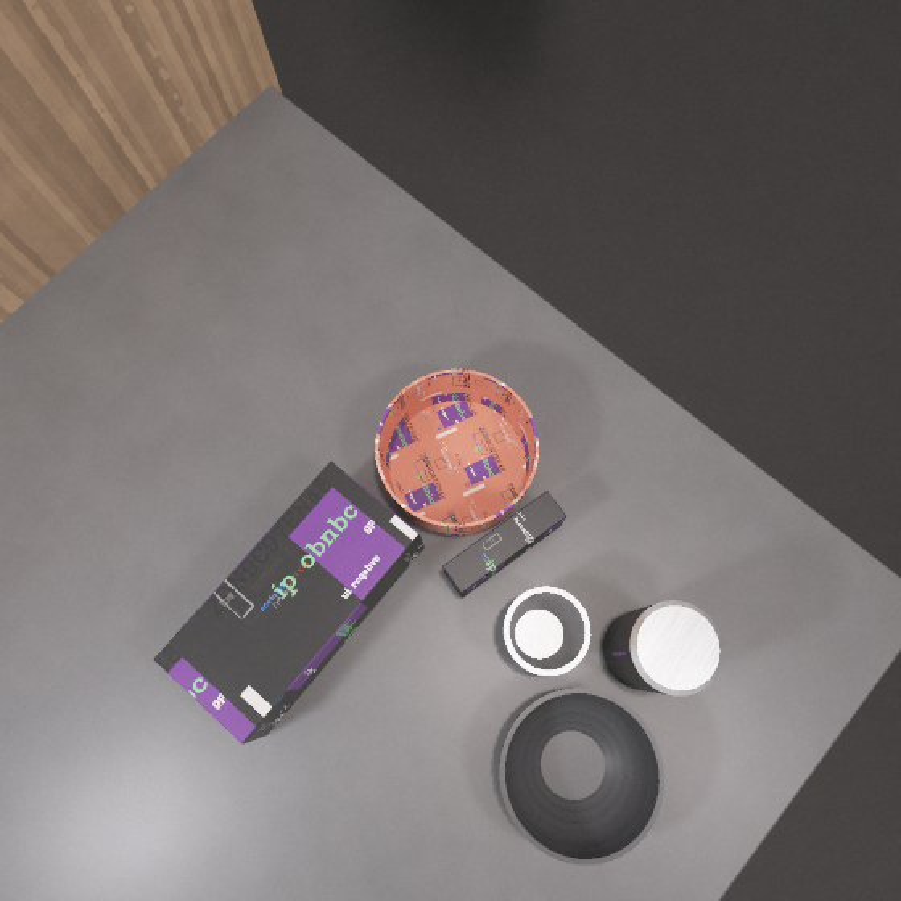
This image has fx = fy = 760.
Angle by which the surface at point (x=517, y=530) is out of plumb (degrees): 90
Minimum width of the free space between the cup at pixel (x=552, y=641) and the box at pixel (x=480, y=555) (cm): 3.0
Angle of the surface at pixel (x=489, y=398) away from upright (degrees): 4
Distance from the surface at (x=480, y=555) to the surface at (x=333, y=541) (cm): 12.0
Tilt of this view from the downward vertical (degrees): 16
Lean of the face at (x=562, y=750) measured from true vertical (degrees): 90
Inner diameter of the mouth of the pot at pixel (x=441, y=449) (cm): 13.2
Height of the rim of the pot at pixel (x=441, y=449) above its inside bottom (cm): 6.4
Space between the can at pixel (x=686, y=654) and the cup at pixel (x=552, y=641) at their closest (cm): 2.1
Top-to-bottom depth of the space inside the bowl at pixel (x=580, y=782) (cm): 5.1
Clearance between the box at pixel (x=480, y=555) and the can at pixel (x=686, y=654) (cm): 9.2
